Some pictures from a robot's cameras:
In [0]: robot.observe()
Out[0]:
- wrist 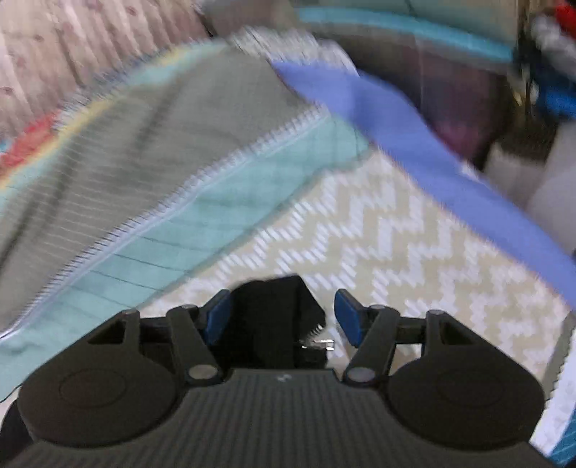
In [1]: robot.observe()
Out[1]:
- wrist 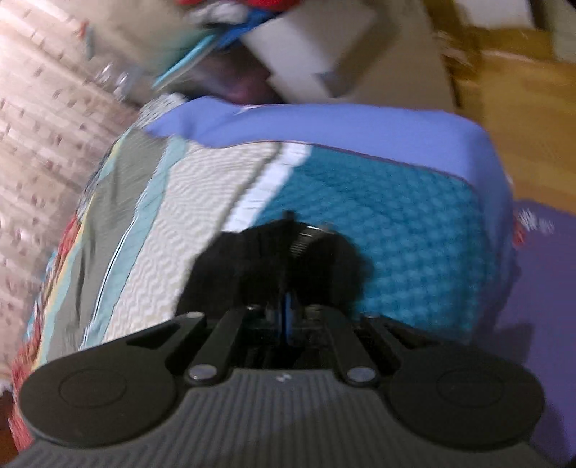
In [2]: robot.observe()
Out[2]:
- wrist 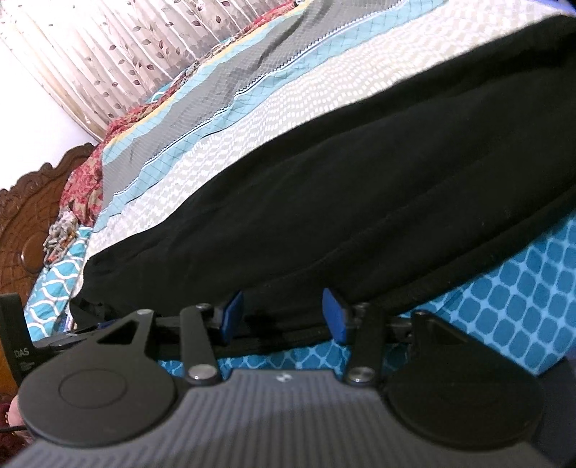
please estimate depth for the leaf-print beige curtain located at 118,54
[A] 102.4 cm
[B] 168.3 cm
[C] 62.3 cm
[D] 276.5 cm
[A] 102.4 cm
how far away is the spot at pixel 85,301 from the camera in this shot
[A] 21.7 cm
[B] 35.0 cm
[B] 35.0 cm
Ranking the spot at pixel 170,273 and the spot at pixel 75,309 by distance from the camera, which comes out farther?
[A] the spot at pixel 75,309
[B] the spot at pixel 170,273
[A] the spot at pixel 75,309
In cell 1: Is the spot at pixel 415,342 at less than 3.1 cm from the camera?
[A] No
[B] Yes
[A] No
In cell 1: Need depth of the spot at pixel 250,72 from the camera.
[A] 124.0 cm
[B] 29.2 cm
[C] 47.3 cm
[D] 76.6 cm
[C] 47.3 cm
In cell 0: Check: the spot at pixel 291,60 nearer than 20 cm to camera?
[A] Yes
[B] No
[B] No
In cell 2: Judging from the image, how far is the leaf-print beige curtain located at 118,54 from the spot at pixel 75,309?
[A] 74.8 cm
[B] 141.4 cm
[B] 141.4 cm
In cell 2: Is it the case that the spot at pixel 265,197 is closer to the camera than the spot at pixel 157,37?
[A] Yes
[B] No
[A] Yes
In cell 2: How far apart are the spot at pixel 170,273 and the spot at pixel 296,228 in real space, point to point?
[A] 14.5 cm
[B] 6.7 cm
[A] 14.5 cm
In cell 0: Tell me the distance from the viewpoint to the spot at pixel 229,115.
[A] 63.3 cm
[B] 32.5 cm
[B] 32.5 cm
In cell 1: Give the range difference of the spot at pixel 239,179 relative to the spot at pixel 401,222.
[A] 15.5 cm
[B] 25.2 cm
[A] 15.5 cm
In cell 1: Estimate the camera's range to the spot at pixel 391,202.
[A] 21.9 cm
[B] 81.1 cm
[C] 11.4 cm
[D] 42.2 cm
[A] 21.9 cm
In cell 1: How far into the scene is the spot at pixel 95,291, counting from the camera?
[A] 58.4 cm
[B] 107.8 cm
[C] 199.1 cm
[A] 58.4 cm
